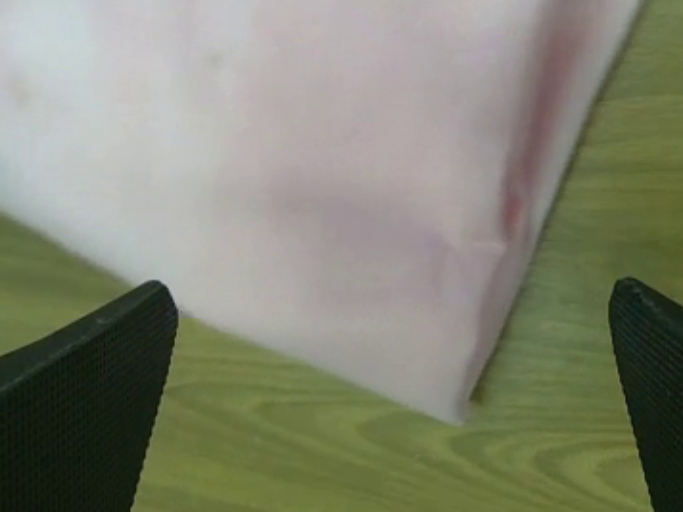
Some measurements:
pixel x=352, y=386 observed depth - 281 millimetres
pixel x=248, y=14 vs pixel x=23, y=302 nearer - Pixel x=248, y=14
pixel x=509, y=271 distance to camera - 234 millimetres
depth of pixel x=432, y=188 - 228 millimetres
